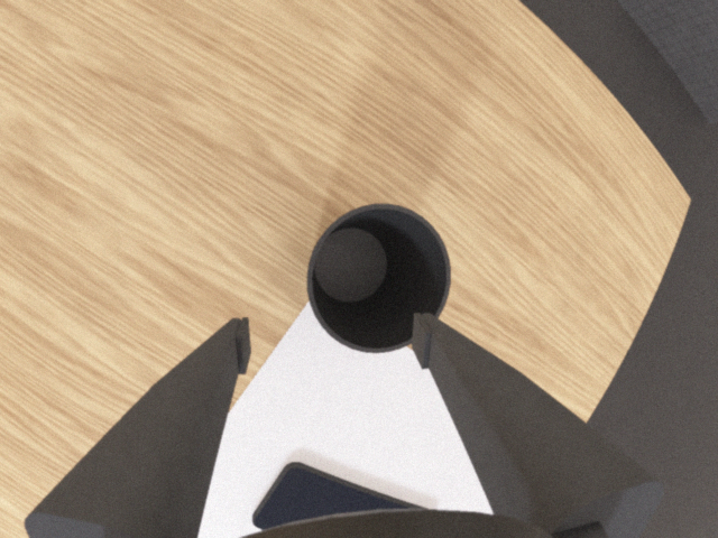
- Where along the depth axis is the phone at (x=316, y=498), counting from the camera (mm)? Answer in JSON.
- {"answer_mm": 327}
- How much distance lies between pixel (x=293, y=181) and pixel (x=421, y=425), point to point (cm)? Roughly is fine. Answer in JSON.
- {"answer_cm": 23}
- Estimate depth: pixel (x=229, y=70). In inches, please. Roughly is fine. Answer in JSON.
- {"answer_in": 11}
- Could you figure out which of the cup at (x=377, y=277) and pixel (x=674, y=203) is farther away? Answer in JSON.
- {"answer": "pixel (x=674, y=203)"}
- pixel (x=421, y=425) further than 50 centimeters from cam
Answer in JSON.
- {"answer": false}
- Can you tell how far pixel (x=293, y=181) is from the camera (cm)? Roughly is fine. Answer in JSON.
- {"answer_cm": 30}
